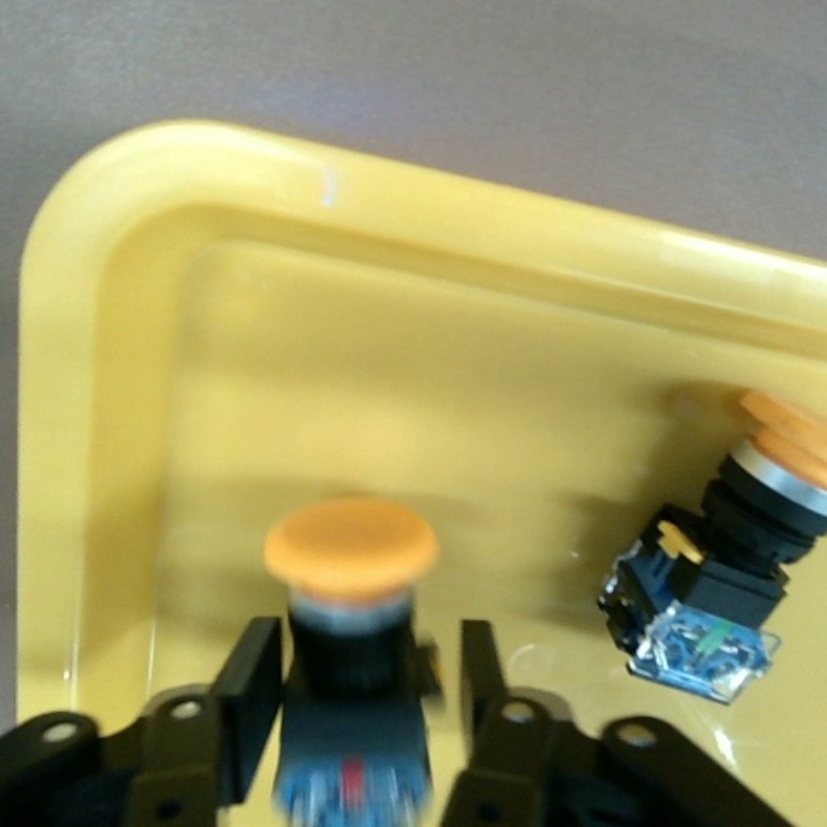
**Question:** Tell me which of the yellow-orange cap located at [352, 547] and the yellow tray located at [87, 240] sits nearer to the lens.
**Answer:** The yellow tray.

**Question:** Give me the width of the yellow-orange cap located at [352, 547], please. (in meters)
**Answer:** 0.041 meters.

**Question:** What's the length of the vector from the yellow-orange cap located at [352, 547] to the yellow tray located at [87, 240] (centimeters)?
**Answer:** 8.4 centimeters.

